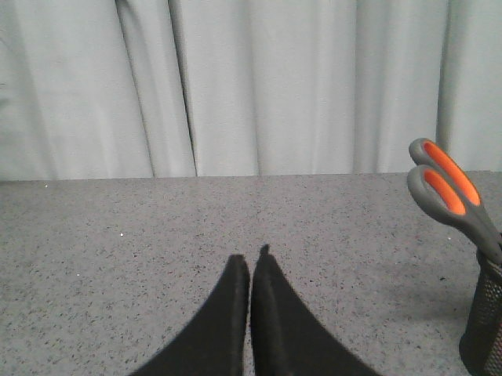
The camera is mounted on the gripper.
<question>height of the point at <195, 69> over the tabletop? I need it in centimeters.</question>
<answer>Approximately 17.6 cm.</answer>
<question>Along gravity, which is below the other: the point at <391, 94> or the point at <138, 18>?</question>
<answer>The point at <391, 94>.</answer>
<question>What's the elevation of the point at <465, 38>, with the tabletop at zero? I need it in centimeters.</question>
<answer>Approximately 20.6 cm.</answer>
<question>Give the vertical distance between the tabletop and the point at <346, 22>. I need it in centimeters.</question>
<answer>Approximately 23.5 cm.</answer>
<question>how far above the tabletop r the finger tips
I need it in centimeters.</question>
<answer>Approximately 18.9 cm.</answer>
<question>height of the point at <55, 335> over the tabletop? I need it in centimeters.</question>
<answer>Approximately 0.0 cm.</answer>
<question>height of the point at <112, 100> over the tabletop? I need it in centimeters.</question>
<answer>Approximately 13.1 cm.</answer>
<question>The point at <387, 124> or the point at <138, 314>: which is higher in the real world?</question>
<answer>The point at <387, 124>.</answer>
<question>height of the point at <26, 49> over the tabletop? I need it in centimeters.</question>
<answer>Approximately 20.7 cm.</answer>
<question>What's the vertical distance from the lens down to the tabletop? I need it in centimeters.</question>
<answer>Approximately 26.6 cm.</answer>
